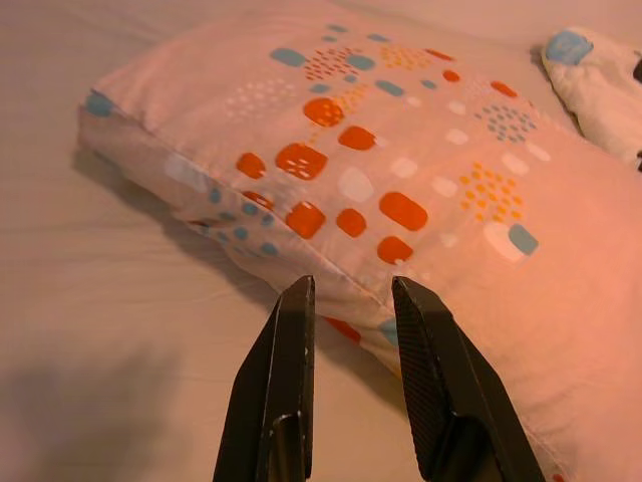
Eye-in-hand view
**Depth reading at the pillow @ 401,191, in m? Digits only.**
0.313

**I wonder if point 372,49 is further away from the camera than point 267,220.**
yes

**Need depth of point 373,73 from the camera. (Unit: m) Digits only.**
0.383

